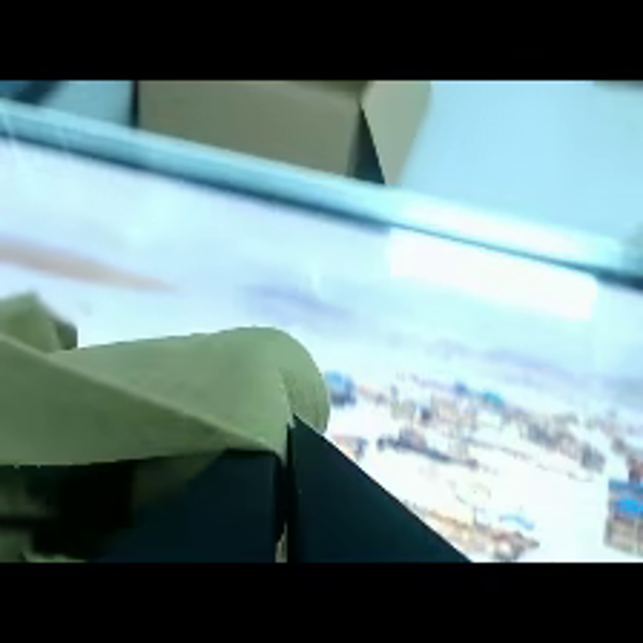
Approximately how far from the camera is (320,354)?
2.991 feet

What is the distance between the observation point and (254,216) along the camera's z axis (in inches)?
42.64

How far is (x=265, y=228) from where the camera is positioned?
106.9 cm

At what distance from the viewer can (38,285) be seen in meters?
0.984
